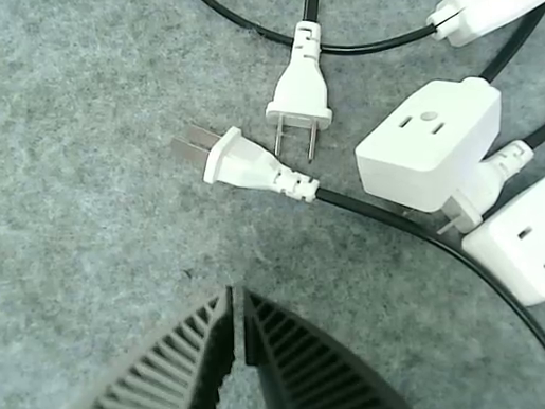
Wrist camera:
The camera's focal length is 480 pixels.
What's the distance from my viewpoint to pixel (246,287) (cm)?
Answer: Close to 14.1 centimeters.
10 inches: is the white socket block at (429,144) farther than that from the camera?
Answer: no
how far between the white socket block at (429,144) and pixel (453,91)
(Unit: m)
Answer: roughly 0.018 meters
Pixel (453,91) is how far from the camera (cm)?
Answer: It's roughly 12.6 centimeters from the lens.
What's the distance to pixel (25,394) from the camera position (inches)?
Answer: The depth is 5.2 inches.
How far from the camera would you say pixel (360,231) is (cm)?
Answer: Estimated at 14.6 centimeters.
